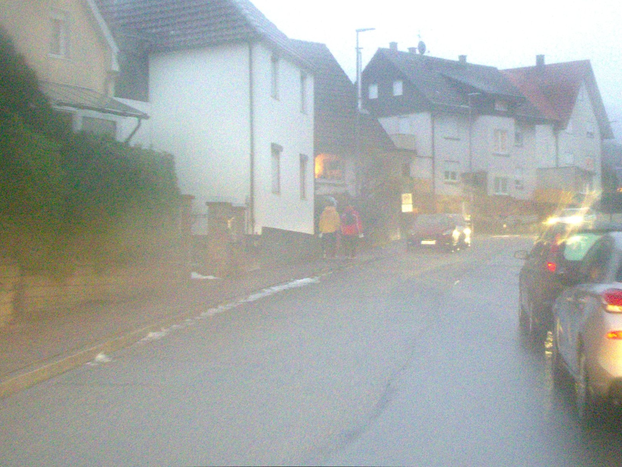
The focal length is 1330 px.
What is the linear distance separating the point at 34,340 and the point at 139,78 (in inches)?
854

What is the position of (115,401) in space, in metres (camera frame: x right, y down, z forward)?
(-1.60, 1.36, 10.88)

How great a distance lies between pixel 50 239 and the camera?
15.4 meters

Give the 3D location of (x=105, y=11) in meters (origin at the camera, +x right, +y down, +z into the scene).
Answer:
(-5.23, -5.58, 33.69)

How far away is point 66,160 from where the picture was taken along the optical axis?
17.9m

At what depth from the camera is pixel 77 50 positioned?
3340 centimetres

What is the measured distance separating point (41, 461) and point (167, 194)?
14.9 meters

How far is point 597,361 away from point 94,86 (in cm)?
2599

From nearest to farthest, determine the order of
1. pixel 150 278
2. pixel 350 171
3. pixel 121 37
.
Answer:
1. pixel 150 278
2. pixel 121 37
3. pixel 350 171

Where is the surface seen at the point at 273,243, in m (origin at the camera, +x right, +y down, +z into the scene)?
(-0.95, 0.27, 34.31)

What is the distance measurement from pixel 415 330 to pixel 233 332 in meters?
2.51

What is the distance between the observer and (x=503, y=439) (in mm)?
9371

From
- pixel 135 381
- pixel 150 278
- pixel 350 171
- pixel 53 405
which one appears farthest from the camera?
pixel 350 171

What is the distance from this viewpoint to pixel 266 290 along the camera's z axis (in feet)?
85.2

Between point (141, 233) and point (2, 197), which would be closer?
point (2, 197)

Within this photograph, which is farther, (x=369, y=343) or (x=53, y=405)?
(x=369, y=343)

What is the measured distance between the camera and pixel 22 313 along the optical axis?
51.0 ft

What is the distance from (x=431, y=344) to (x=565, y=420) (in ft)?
20.1

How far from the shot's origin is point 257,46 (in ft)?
113

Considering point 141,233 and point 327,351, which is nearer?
point 327,351

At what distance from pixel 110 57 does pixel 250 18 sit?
3930mm

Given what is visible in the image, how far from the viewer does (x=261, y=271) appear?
31854 mm

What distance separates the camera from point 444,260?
49.1 meters
